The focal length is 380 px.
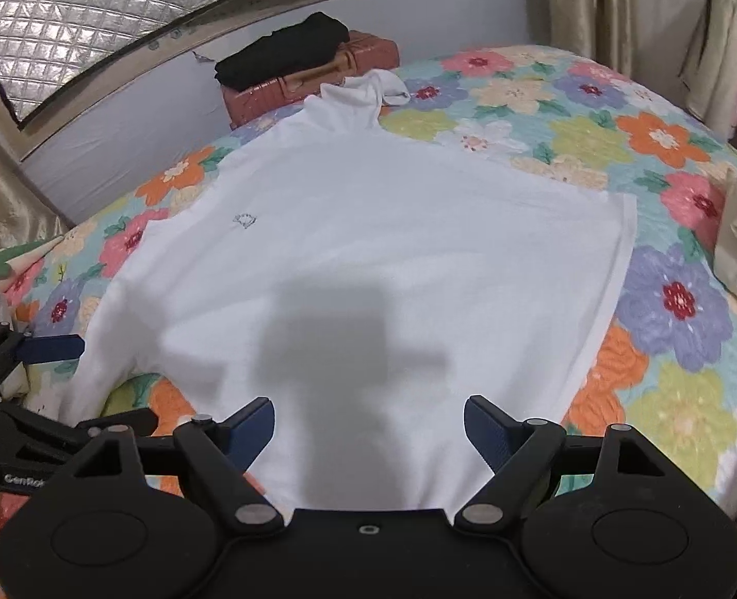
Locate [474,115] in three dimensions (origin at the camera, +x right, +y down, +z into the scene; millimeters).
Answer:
(178, -313, 582)

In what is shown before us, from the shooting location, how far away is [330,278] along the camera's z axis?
1.370 ft

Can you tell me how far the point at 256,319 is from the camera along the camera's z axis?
408 mm

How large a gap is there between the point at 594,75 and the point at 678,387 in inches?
27.85

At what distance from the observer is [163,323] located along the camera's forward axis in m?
0.439

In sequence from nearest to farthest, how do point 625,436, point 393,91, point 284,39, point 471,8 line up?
point 625,436 < point 393,91 < point 284,39 < point 471,8

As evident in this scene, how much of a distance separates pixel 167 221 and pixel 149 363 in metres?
0.258

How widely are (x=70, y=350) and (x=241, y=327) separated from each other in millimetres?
205

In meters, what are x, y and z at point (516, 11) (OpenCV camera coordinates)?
(0.539, -1.075, 1.048)

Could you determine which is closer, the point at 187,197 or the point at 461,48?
the point at 187,197

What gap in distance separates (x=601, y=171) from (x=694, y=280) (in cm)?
21.0

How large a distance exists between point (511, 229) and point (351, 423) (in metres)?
0.271

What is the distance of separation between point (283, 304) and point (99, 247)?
49.0 cm

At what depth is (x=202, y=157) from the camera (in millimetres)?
693

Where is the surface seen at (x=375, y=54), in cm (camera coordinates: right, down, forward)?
(1.6, -58.2, 78.0)

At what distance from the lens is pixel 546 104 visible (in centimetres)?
57.1

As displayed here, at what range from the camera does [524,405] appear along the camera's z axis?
0.966ft

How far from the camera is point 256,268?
45.4cm

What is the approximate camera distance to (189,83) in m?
0.887

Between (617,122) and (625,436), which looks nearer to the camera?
(625,436)

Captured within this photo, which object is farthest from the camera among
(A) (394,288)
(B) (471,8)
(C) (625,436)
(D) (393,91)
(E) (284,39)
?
(B) (471,8)

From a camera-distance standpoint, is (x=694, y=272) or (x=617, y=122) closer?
(x=694, y=272)

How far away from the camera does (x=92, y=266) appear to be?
0.584 meters
